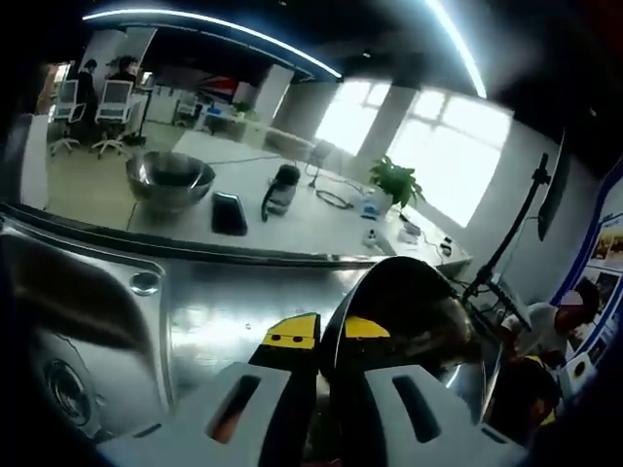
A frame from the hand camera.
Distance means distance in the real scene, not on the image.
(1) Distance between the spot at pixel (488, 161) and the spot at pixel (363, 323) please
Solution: They're about 3.093 meters apart.
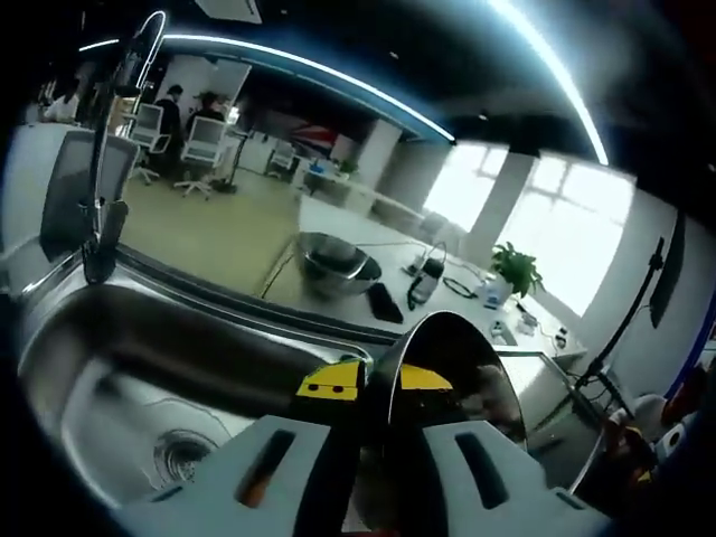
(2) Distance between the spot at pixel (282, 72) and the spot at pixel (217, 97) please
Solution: They're about 1.382 meters apart.
